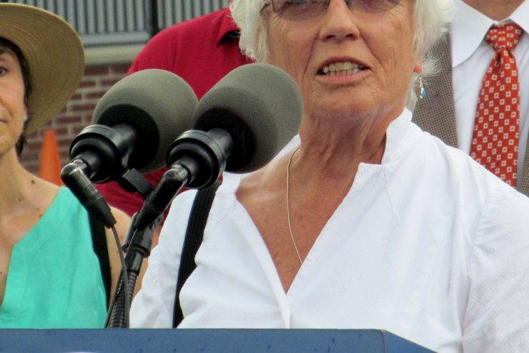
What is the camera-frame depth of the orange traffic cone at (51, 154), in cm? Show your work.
Opposite edges: (49, 129), (50, 182)
Real span across the view ≈ 15.9 cm
Apparent span = √((50 − 49)² + (182 − 129)²) = 53 px
Focal length ≈ 3050 px
Distance = focal length × real span ÷ apparent span = 3050 × 15.9 ÷ 53 = 915.0 cm
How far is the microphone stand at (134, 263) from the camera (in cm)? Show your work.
Opposite edges: (141, 215), (105, 327)
Real span across the view ≈ 8.9 cm
Apparent span = √((141 − 105)² + (327 − 215)²) = 118 px
Distance = focal length × real span ÷ apparent span = 3050 × 8.9 ÷ 118 = 230.0 cm
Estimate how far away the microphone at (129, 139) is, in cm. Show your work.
Opposite edges: (176, 75), (86, 210)
Real span across the view ≈ 12.4 cm
Apparent span = √((176 − 86)² + (210 − 75)²) = 162 px
Distance = focal length × real span ÷ apparent span = 3050 × 12.4 ÷ 162 = 233.5 cm
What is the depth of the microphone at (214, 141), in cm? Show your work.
Opposite edges: (145, 220), (290, 76)
Real span across the view ≈ 15.5 cm
Apparent span = √((290 − 145)² + (220 − 76)²) = 204 px
Distance = focal length × real span ÷ apparent span = 3050 × 15.5 ÷ 204 = 231.7 cm
